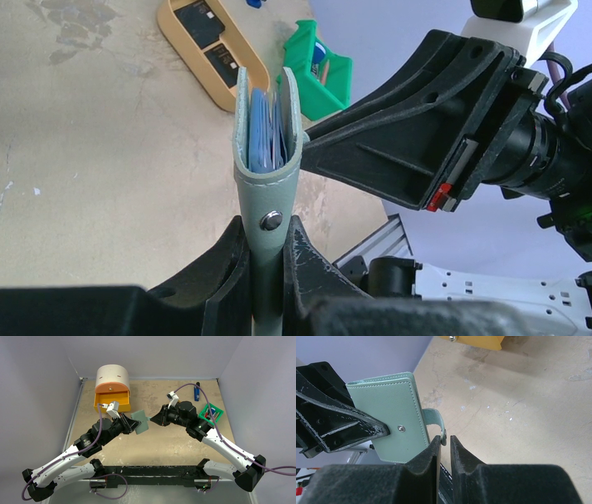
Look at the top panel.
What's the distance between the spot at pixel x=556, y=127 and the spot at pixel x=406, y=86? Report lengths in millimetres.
About 108 mm apart.
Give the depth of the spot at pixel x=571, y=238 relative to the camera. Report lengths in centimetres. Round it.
Around 26 cm.
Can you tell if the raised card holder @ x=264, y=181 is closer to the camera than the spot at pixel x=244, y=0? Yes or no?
Yes.
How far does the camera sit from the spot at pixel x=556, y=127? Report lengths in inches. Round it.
I'd estimate 9 in.
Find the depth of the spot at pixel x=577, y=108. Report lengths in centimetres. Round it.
The camera is 22 cm from the spot at pixel x=577, y=108.
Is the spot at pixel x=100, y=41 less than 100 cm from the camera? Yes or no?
Yes.
